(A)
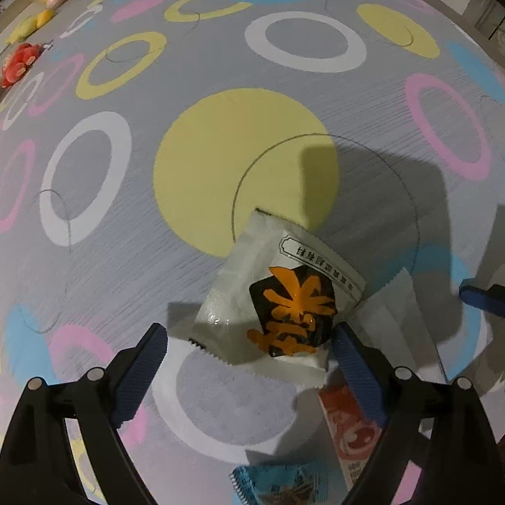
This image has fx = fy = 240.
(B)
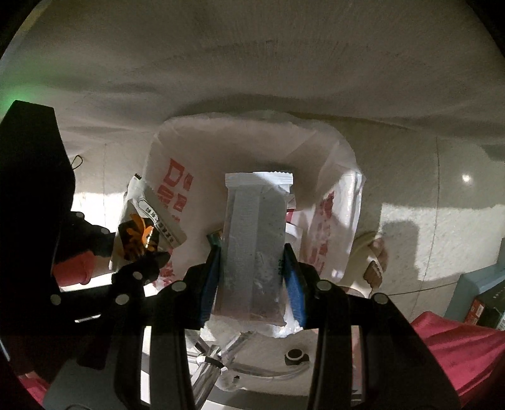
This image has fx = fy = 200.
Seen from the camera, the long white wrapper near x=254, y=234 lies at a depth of 11.8 cm.
